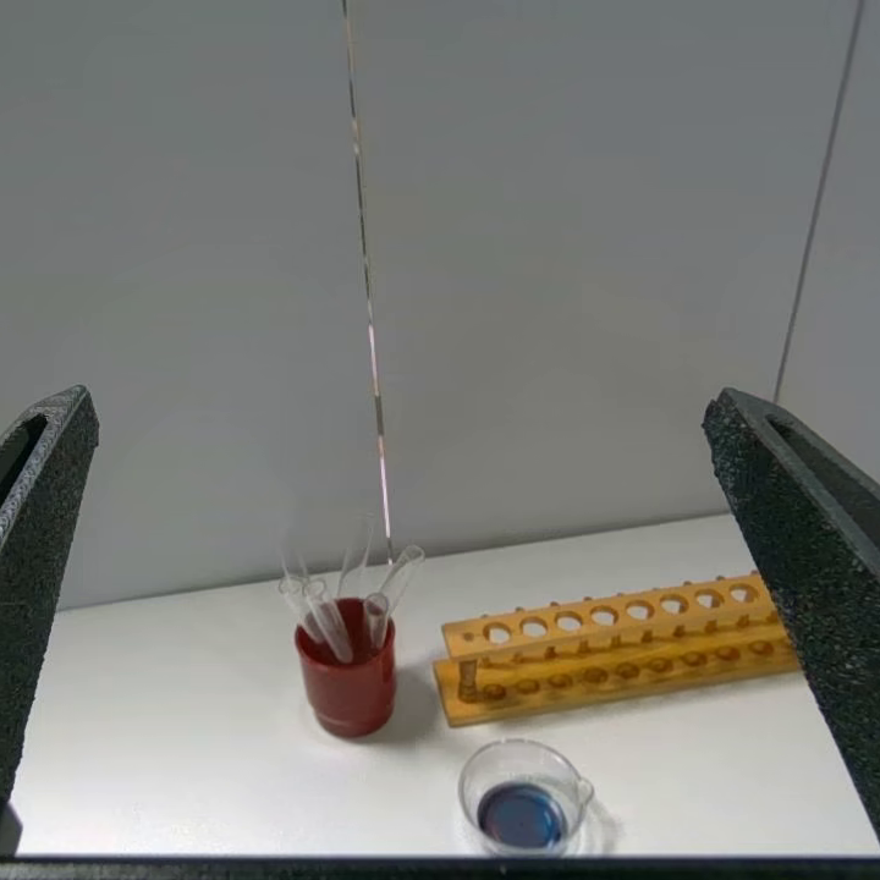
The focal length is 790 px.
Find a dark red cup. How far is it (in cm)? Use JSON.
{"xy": [350, 688], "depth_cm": 62.3}
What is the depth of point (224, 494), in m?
0.784
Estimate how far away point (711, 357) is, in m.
0.752
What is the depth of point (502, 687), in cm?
66.1
